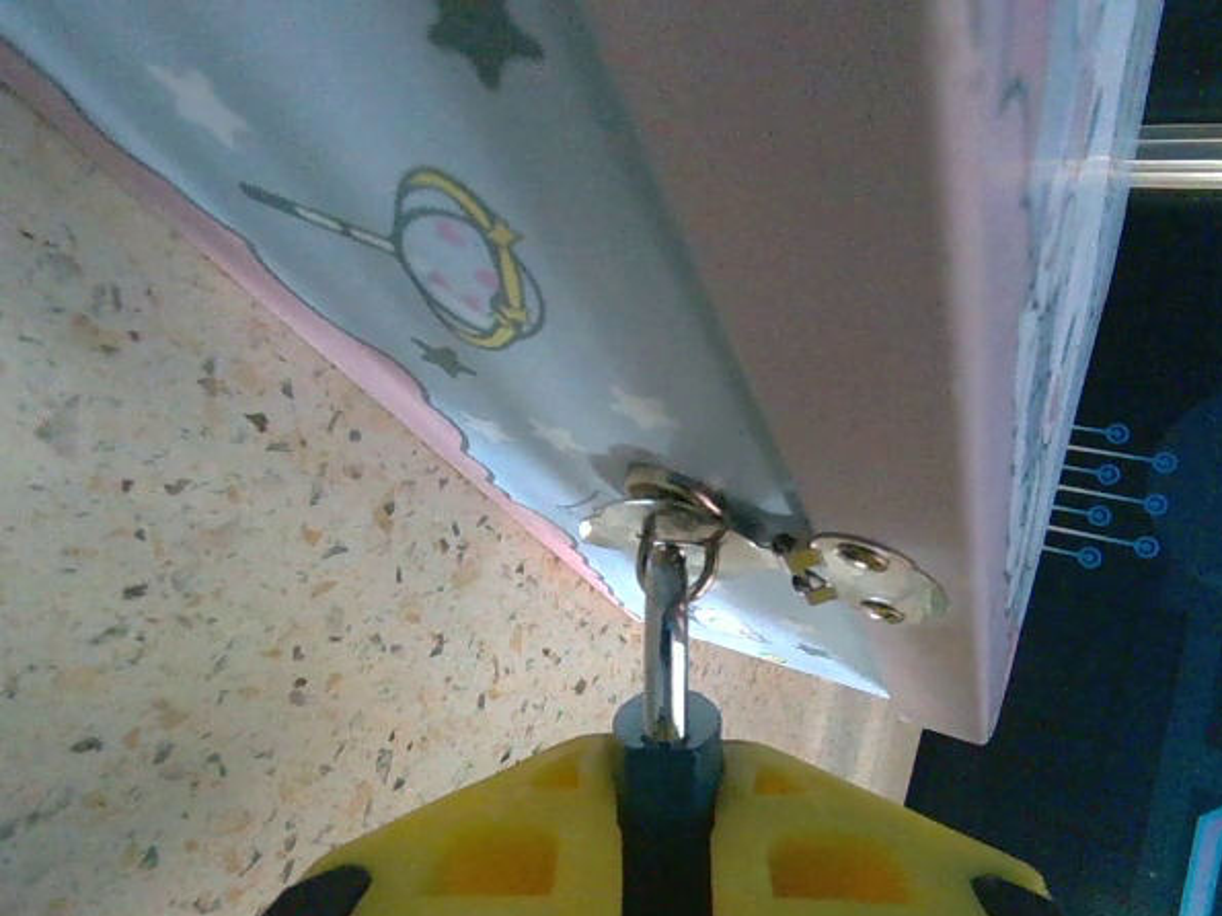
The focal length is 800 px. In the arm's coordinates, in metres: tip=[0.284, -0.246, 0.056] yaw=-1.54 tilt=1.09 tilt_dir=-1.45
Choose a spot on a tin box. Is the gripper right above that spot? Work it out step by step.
Tin box: at (822, 247)
Where the gripper would land: (386, 675)
Offset right in the picture ≈ -0.020 m, ignoring height (the point only appears right of the landing spot because of the viewpoint)
Offset up in the picture ≈ 0.063 m
Picture right, in the arm's axes = (cos(yaw), sin(yaw)) = (cos(-1.54), sin(-1.54)) = (0.031, -1.000)
Picture up, in the arm's axes = (-sin(yaw), cos(yaw)) = (1.000, 0.031)
Move = offset right × picture right + offset up × picture up = -0.020 × (0.031, -1.000) + 0.063 × (1.000, 0.031) = (0.062, 0.022) m
Goal = tip + move = (0.284, -0.246) + (0.062, 0.022) = (0.346, -0.224) m
Length of the move = √(0.062² + 0.022²) = 0.066 m
Lined up (within 0.02 m)? 0.066 ≥ 0.02, so no
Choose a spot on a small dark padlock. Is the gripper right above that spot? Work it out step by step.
Small dark padlock: at (668, 765)
Where the gripper would land: (386, 675)
Offset right in the picture ≈ -0.013 m, ignoring height (the point only appears right of the landing spot because of the viewpoint)
Offset up in the picture ≈ 0.015 m, ignoring height (the point only appears below the landing spot because of the viewpoint)
Picture right, in the arm's axes = (cos(yaw), sin(yaw)) = (cos(-1.54), sin(-1.54)) = (0.031, -1.000)
Picture up, in the arm's axes = (-sin(yaw), cos(yaw)) = (1.000, 0.031)
Move = offset right × picture right + offset up × picture up = -0.013 × (0.031, -1.000) + 0.015 × (1.000, 0.031) = (0.015, 0.013) m
Goal = tip + move = (0.284, -0.246) + (0.015, 0.013) = (0.299, -0.233) m
Length of the move = √(0.015² + 0.013²) = 0.01985 m
Lined up (within 0.02 m)? 0.01985 < 0.02, so yes
